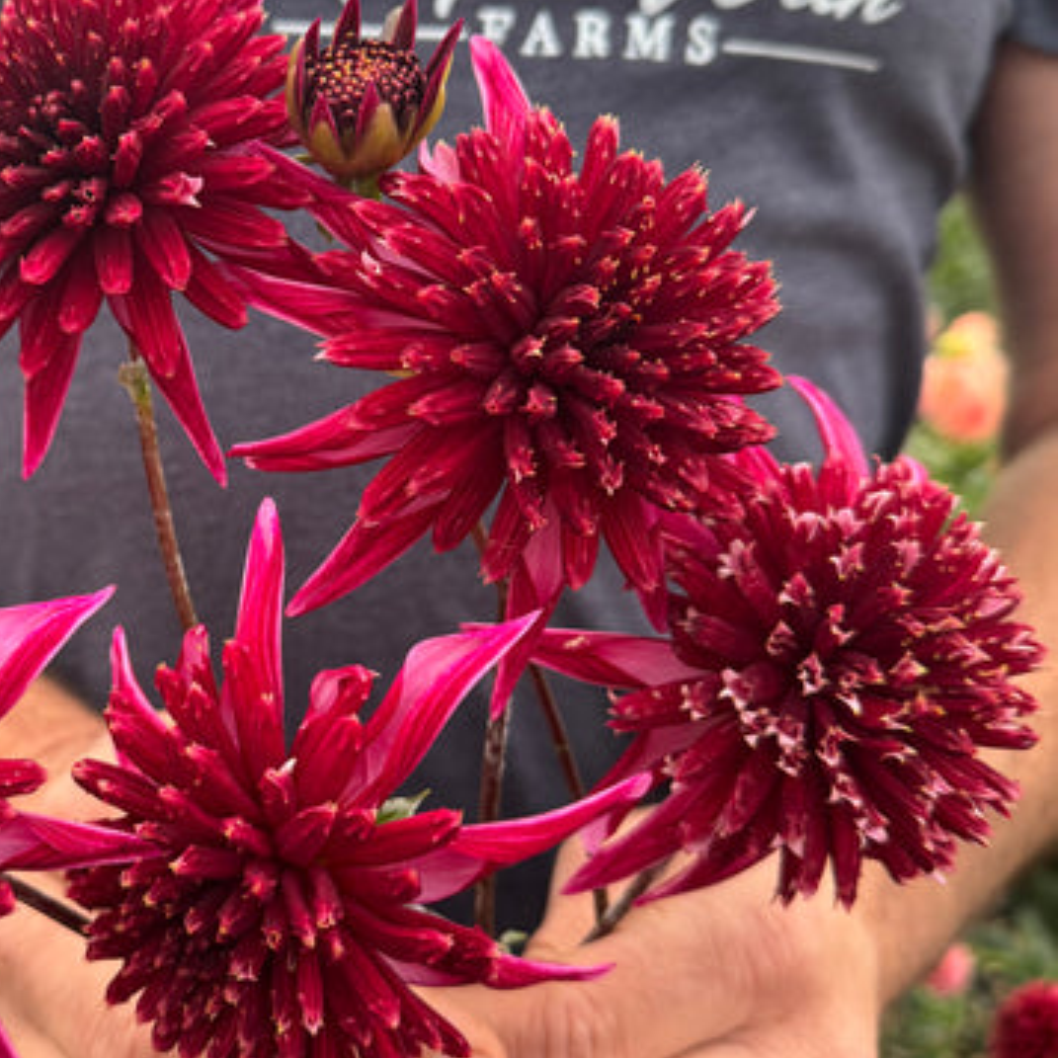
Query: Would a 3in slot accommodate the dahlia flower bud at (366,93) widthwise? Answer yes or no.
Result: yes
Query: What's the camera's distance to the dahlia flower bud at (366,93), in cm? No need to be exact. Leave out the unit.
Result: 47
